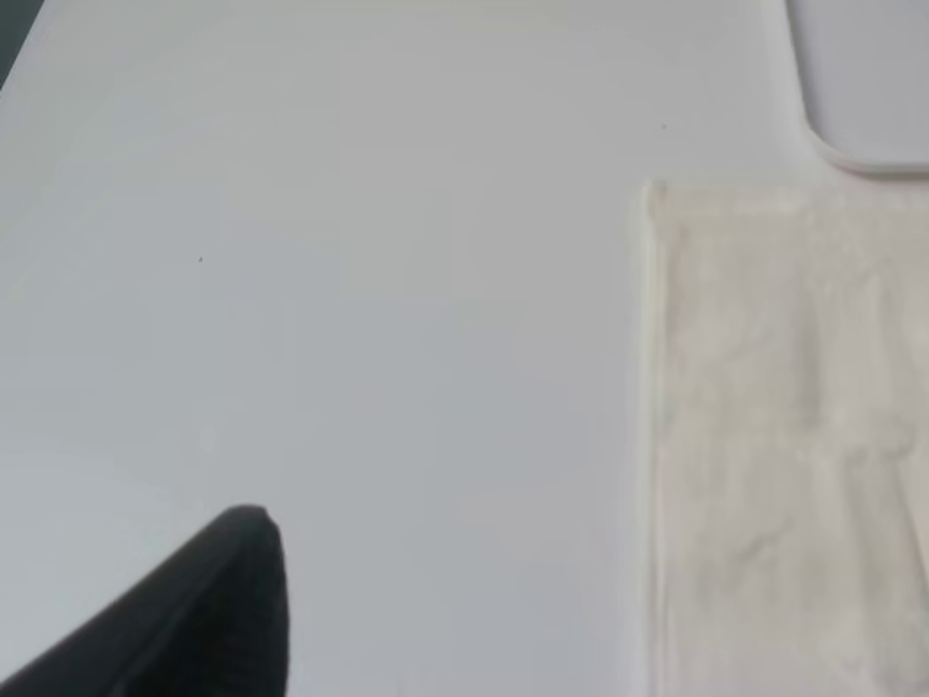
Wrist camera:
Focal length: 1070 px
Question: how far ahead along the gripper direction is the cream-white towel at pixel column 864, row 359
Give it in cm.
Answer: 28.9

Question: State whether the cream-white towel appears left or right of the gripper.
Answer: right

